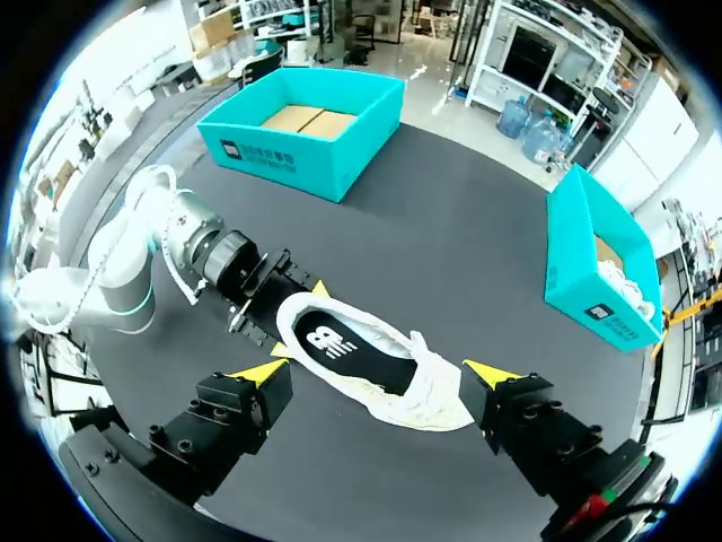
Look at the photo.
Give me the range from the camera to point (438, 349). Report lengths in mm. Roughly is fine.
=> about 331 mm
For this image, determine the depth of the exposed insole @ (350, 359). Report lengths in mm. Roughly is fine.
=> about 282 mm
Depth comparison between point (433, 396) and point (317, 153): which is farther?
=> point (317, 153)
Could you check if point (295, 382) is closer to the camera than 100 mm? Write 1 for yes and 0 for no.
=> 0
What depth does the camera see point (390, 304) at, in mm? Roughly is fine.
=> about 351 mm
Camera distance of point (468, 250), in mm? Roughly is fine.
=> about 394 mm
